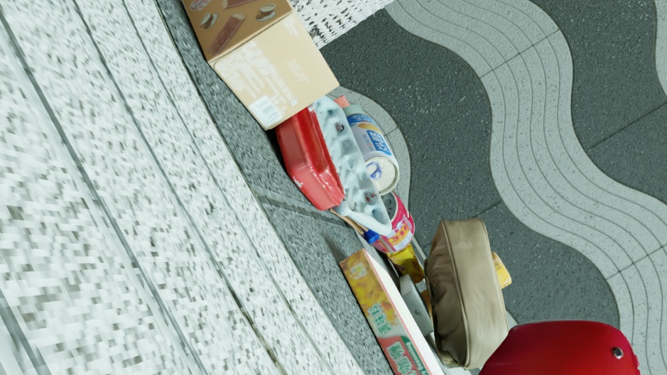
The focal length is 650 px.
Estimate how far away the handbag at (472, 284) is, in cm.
88.6
